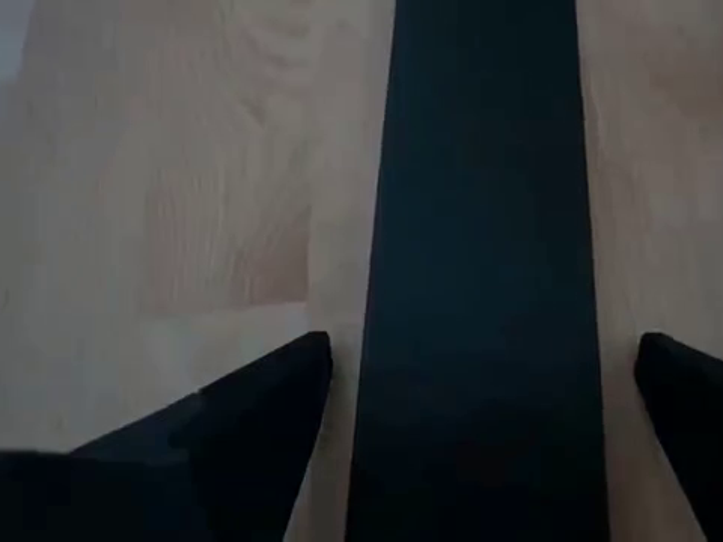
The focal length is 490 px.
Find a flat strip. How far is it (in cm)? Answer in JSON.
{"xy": [478, 226], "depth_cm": 10.6}
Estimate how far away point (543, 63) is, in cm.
11.8
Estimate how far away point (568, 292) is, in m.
0.10
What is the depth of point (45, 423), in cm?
9.7
